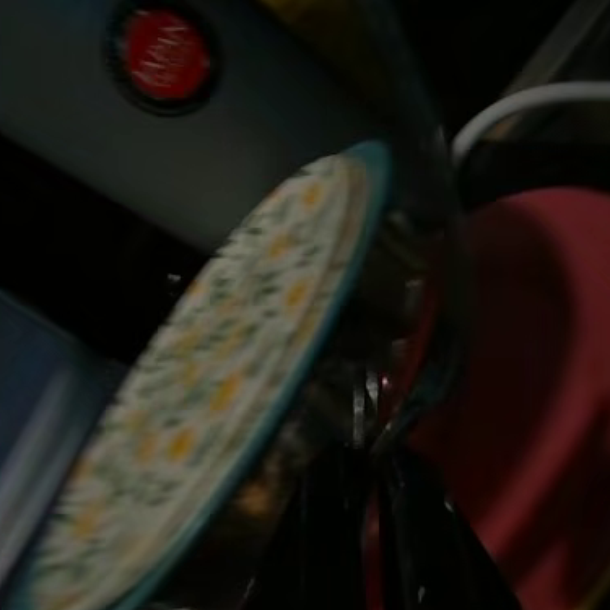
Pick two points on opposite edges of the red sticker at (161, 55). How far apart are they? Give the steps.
Real span ~ 3.6 cm
Edges: (122, 55), (209, 55)
Span in pixels = 209 - 122 = 87 px
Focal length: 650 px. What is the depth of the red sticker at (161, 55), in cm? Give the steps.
Distance = focal length * real span / span in pixels = 650 * 3.6 / 87 = 26.9 cm
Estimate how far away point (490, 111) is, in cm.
37.2
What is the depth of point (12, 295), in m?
0.403
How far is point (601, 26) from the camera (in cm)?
39.3
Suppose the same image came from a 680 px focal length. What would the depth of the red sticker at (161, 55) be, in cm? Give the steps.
Distance = focal length * real span / span in pixels = 680 * 3.6 / 87 = 28.1 cm
